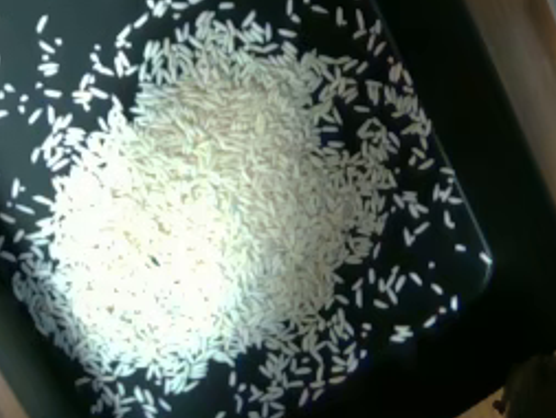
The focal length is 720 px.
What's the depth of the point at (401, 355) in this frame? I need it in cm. ~29.8 centimetres
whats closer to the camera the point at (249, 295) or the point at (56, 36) the point at (56, 36)
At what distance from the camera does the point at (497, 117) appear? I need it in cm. ~25.9 centimetres
